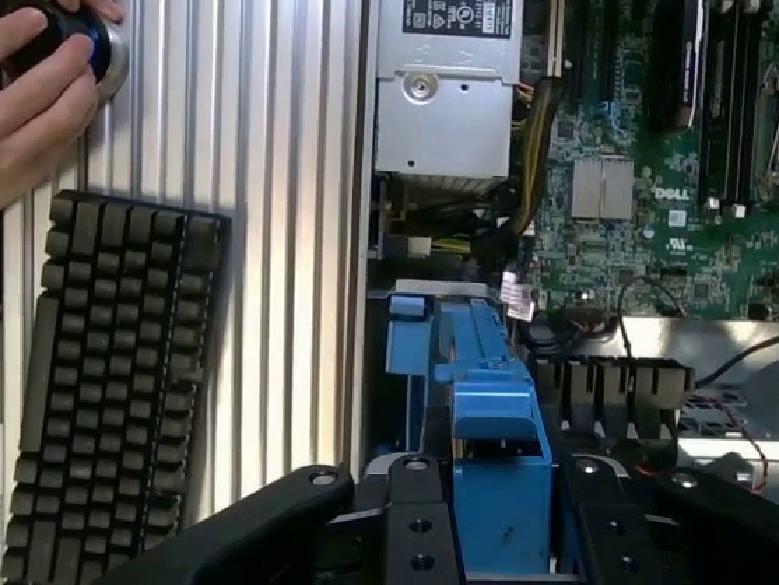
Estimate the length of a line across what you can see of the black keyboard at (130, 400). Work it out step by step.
True span ≈ 12.0 cm
Edges: (26, 384), (193, 410)
Span in the image = √((193 − 26)² + (410 − 384)²) = 169 px
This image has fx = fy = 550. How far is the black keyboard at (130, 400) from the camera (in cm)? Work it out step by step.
Depth = focal length × true span ÷ span in the image = 550 × 12.0 ÷ 169 = 39.1 cm
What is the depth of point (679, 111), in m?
0.341
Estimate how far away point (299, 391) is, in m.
0.435
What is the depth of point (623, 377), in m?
0.341
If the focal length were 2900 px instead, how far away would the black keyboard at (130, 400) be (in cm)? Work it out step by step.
Depth = focal length × true span ÷ span in the image = 2900 × 12.0 ÷ 169 = 205.9 cm
